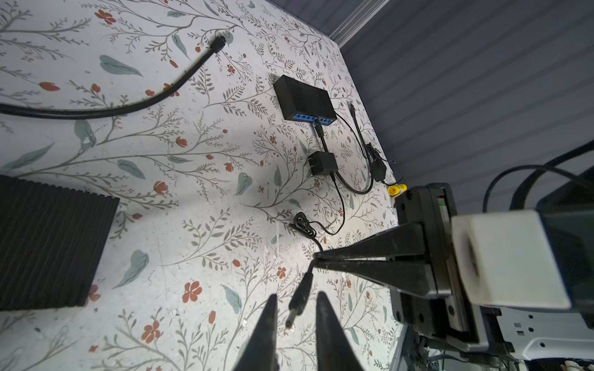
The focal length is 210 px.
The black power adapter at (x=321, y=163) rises 2.7 centimeters from the table.
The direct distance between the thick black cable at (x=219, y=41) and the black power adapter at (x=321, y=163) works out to 22.8 centimeters.
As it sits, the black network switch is 2.8 centimeters tall.
